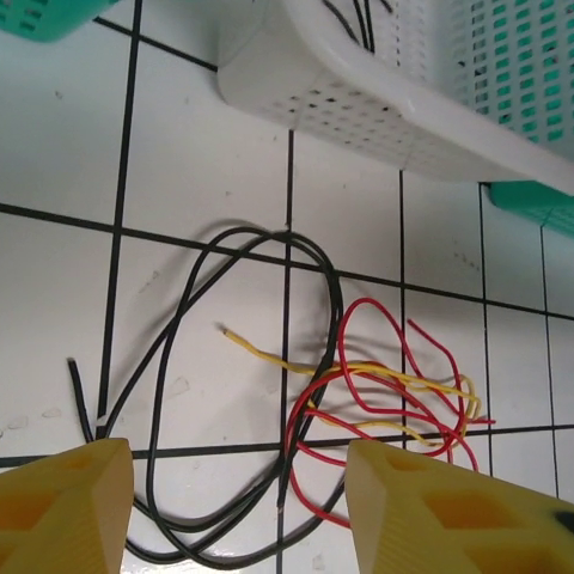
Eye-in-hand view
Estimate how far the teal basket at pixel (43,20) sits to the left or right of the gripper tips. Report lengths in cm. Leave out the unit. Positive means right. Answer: -7.4
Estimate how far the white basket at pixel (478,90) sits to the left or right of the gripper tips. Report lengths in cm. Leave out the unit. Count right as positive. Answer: 17.6
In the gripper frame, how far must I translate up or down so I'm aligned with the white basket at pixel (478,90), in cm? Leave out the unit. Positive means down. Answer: -5.1
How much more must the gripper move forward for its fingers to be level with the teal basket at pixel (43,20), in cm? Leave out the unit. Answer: 13.8
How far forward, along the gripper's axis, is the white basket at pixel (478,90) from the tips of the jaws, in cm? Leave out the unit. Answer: 30.0
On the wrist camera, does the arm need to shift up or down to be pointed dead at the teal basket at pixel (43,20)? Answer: up
